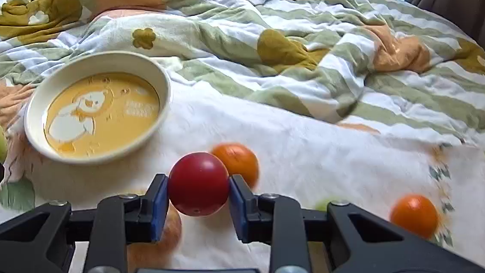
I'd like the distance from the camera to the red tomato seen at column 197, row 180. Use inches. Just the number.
5.1
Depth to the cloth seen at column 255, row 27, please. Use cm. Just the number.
77.4
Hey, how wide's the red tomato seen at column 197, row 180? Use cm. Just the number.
2.6
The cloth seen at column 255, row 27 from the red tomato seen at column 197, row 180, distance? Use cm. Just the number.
69.9
